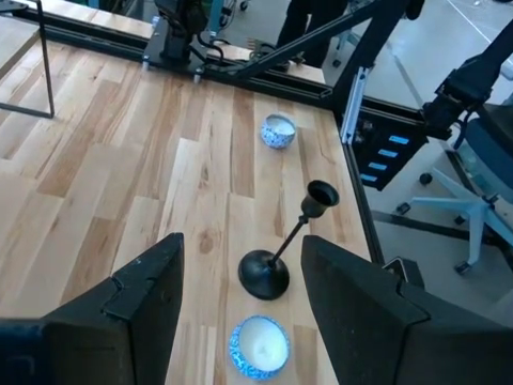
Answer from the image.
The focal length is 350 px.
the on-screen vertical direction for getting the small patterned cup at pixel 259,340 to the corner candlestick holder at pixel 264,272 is up
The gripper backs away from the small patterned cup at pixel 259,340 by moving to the left.
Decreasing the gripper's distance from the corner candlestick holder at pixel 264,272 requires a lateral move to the right.
